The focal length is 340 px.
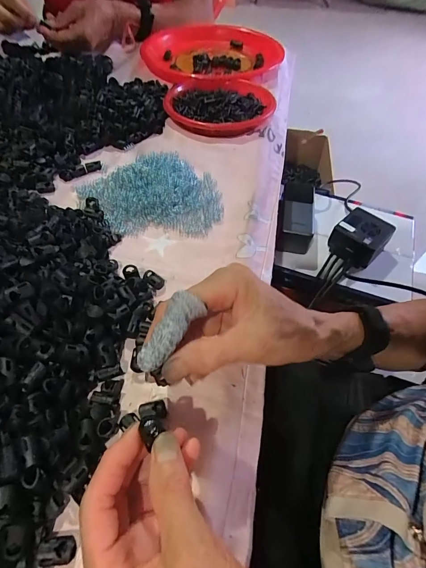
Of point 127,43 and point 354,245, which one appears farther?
point 127,43

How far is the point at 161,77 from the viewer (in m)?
0.594

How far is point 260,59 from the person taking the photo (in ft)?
2.152

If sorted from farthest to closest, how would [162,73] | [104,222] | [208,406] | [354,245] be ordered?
[162,73]
[354,245]
[104,222]
[208,406]

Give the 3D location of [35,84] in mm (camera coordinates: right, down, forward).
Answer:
(-275, -308, 520)

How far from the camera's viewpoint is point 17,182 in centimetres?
39.5

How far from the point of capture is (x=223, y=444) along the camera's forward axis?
0.247m

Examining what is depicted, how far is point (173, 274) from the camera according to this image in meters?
0.332

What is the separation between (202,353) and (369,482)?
165 mm

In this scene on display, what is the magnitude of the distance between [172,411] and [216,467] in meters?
0.050

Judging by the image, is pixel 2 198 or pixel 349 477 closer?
pixel 349 477

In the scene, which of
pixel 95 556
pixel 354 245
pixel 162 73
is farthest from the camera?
pixel 162 73

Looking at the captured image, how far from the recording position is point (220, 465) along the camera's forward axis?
0.786ft

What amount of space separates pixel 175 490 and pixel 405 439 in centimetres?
20.1

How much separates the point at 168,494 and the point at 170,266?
20.9 cm

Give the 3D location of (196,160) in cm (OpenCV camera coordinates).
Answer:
(-2.1, -16.2, 44.2)

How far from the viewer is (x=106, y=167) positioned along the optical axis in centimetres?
43.3

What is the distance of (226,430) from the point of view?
0.252m

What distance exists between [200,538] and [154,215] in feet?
0.984

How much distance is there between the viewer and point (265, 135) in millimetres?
491

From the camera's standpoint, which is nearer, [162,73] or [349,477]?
[349,477]

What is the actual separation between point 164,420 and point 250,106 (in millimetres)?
466

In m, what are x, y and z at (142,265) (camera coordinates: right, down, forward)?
(-0.071, -0.019, 0.341)
